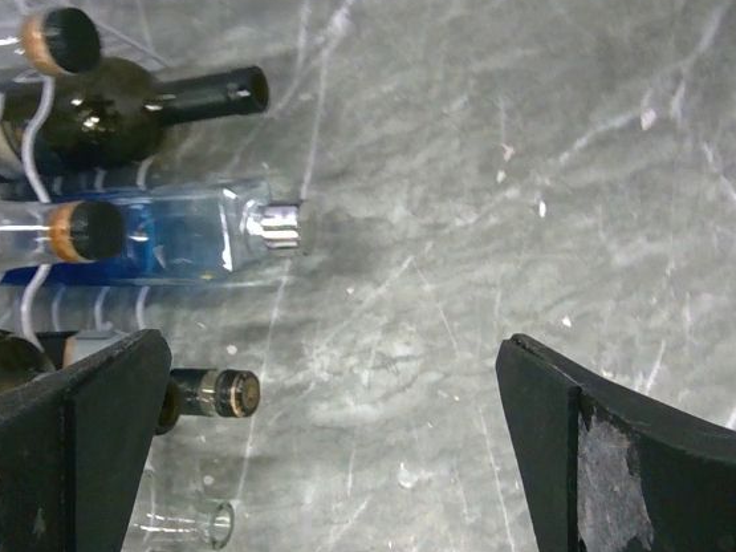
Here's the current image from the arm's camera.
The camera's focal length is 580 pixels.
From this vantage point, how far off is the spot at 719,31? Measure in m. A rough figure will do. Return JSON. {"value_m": 0.32}
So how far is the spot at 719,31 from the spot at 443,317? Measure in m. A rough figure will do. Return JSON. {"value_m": 0.22}
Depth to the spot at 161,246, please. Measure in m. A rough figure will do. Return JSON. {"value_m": 0.35}
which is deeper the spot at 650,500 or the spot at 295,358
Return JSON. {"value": "spot at 295,358"}
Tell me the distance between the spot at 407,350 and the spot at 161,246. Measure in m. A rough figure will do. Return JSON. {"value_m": 0.17}
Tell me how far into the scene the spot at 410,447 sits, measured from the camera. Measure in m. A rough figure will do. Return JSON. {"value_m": 0.36}
